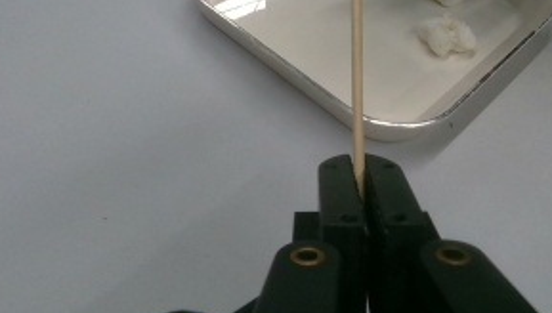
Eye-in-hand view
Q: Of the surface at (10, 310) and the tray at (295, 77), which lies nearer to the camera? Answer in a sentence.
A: Between the surface at (10, 310) and the tray at (295, 77), the lens is nearest to the surface at (10, 310).
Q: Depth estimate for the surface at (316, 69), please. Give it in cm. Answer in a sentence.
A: Seen from the camera, the surface at (316, 69) lies at a depth of 19.4 centimeters.
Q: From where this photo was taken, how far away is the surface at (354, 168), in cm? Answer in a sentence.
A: From where the picture was taken, the surface at (354, 168) is about 9.7 centimeters away.
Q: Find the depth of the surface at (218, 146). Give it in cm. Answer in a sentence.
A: Looking through the camera, the surface at (218, 146) is about 17.0 centimeters away.
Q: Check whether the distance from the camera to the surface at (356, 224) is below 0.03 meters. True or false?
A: False
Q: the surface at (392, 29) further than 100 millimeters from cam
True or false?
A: True
